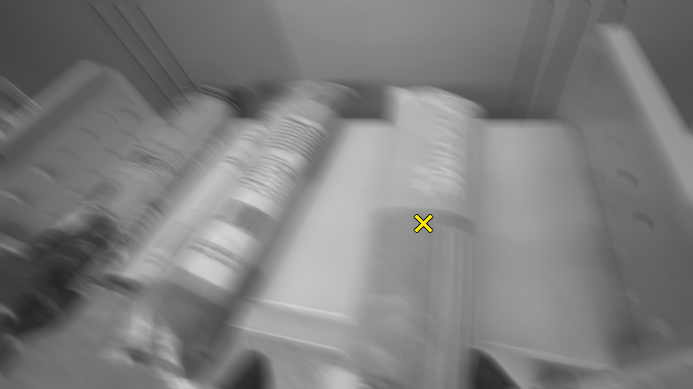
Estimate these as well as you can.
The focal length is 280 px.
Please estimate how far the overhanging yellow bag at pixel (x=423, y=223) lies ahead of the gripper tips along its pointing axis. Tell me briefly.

3.9 inches along the approach axis.

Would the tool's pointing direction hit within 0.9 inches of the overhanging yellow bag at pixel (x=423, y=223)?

nope

